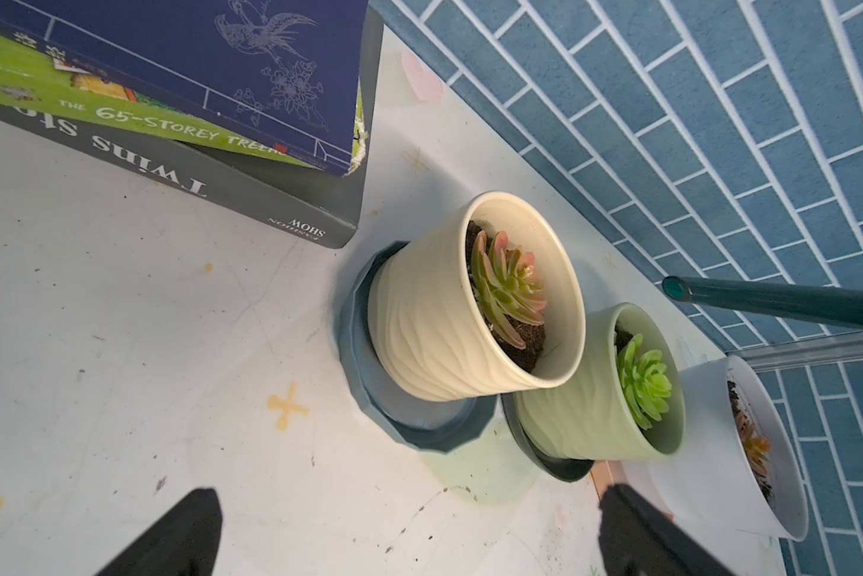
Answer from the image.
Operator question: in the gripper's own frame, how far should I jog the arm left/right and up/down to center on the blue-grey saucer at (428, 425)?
right: 0.5 inches, down: 4.6 inches
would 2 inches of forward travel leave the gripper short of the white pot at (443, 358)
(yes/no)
yes
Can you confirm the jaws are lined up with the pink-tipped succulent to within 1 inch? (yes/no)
no
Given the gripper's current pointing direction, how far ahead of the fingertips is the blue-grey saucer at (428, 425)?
5.0 inches
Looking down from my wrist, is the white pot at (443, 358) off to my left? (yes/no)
no
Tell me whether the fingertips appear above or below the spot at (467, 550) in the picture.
above
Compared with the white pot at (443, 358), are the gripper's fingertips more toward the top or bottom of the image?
bottom
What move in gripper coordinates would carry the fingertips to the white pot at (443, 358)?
right: 0.7 inches, down: 1.9 inches, forward: 4.1 inches
